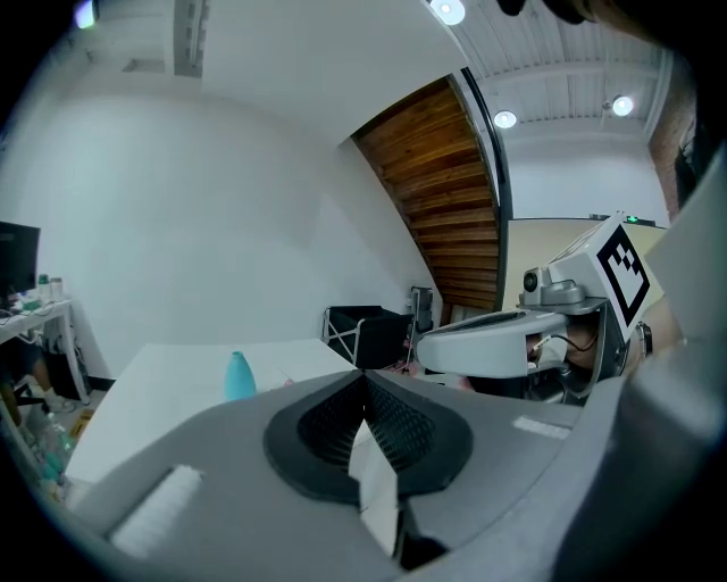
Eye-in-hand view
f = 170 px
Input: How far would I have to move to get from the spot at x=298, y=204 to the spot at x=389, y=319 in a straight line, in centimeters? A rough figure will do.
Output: 131
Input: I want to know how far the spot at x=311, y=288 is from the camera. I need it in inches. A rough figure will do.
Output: 62
